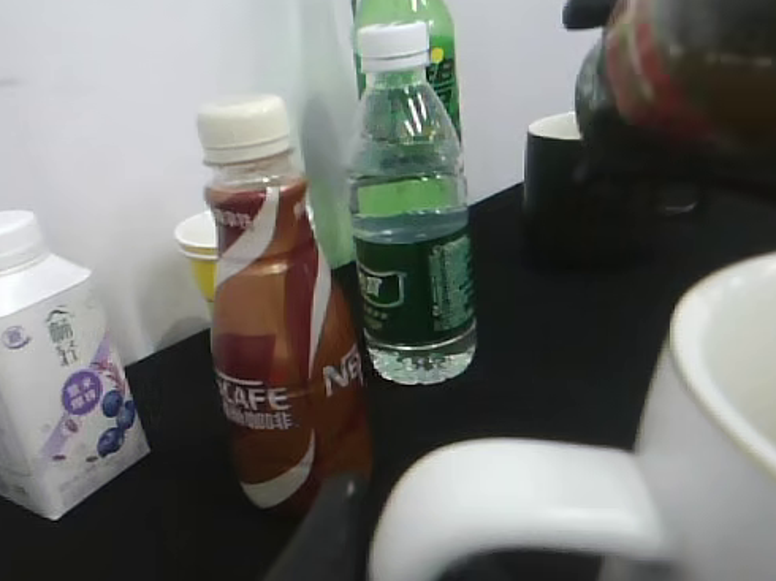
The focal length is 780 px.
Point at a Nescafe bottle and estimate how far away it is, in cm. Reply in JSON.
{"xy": [281, 322], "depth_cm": 28.0}
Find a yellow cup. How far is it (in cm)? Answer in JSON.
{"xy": [195, 244], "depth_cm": 39.0}
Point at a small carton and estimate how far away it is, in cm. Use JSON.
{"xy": [32, 361], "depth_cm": 31.4}
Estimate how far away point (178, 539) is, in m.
0.31
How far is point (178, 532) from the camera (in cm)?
31.2
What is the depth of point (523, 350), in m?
0.41
